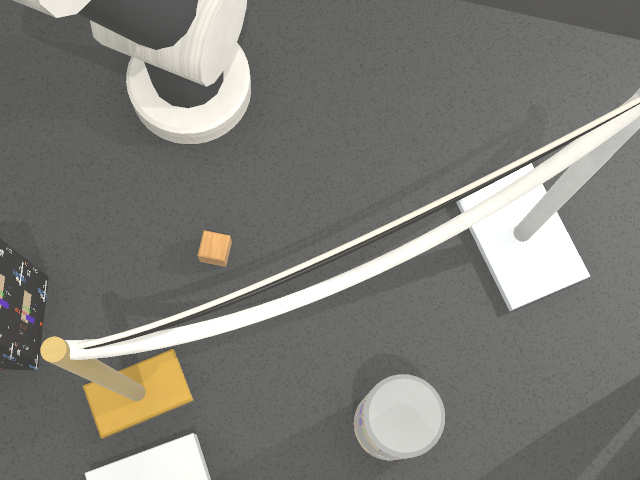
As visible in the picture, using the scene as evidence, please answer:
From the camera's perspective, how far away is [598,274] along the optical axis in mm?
825

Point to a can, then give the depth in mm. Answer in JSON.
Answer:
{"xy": [399, 418], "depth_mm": 661}

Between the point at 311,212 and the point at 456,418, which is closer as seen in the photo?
the point at 456,418

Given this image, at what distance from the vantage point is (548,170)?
59.1cm

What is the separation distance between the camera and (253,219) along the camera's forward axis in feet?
2.723

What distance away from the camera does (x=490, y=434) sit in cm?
77.9

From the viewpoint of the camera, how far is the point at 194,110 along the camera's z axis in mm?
822

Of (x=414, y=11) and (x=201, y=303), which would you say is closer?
(x=201, y=303)

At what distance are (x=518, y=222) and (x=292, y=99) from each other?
0.264m

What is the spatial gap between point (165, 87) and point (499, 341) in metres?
0.402

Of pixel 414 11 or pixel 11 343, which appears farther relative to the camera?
pixel 414 11

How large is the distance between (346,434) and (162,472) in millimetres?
171

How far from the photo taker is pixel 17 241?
81.7 centimetres

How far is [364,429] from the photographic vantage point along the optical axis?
672 mm

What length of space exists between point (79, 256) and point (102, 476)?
0.704ft

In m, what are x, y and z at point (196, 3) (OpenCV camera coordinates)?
(-0.100, -0.191, 0.670)

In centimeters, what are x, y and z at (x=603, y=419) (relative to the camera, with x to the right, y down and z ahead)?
(26.9, 17.0, 78.6)

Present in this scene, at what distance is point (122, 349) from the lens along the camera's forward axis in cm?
55.8
